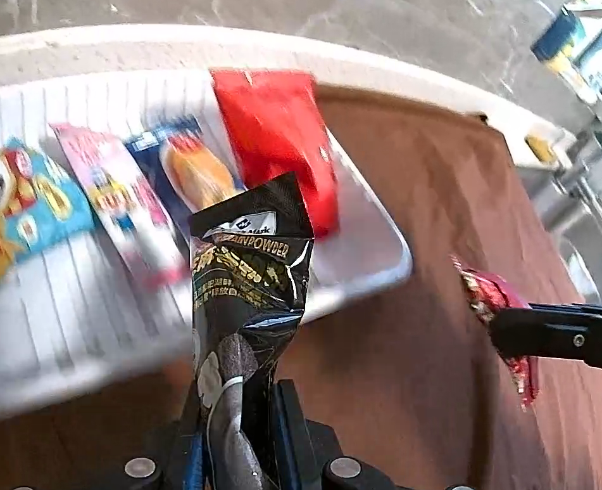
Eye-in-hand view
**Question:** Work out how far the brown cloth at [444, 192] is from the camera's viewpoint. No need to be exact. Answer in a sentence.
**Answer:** That's 17 inches.

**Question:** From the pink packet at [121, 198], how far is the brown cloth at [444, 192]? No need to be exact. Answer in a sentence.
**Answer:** The distance is about 13 inches.

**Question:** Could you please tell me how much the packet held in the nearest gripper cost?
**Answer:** Sorry, the photo can't show that.

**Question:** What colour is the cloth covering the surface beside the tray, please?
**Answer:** It's brown.

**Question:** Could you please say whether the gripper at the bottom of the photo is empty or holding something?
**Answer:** It's holding a packet.

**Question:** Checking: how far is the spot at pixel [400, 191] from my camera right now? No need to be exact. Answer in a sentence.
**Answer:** That's 15 inches.

